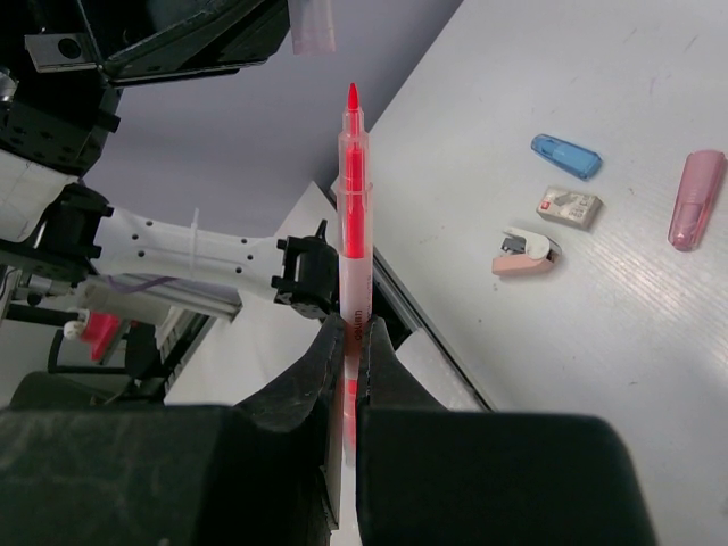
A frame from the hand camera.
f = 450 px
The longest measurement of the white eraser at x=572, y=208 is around 54 millimeters.
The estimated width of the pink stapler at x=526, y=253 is 44 millimeters.
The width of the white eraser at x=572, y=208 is 33 millimeters.
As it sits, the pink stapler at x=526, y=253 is 27 millimeters tall.
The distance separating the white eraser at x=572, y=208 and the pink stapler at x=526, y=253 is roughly 61 millimeters.
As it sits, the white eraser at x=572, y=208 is 16 millimeters tall.
